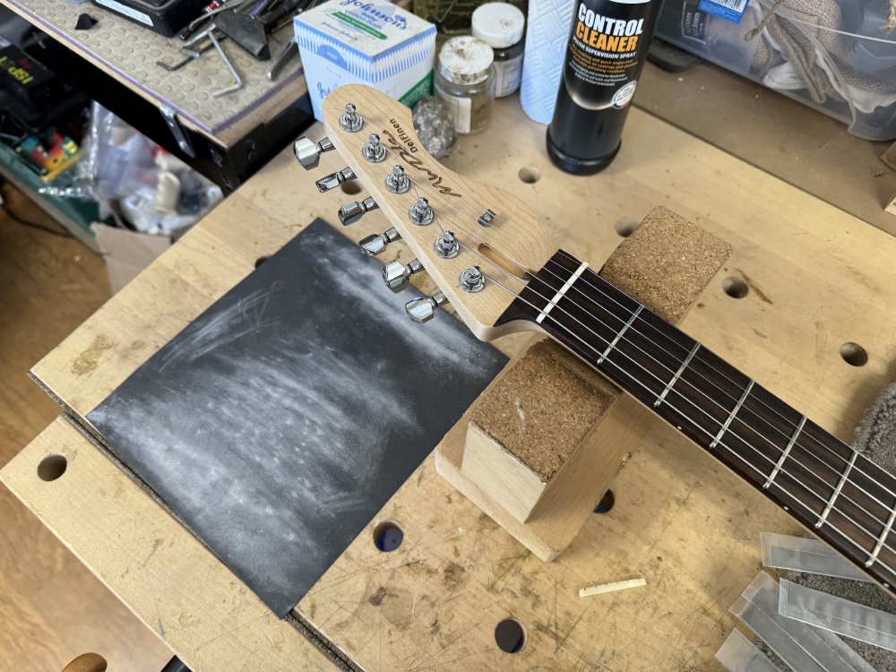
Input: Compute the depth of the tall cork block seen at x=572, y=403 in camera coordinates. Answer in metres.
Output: Estimated at 0.480 m.
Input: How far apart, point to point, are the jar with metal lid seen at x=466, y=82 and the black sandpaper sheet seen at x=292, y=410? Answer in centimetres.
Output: Somewhere around 31.6 cm.
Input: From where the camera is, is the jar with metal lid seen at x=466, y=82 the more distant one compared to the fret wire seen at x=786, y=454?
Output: Yes
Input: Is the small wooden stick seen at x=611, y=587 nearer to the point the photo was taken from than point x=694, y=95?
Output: Yes
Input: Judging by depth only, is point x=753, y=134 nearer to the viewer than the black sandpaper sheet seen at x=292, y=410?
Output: No
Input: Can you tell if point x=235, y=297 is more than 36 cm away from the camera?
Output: Yes
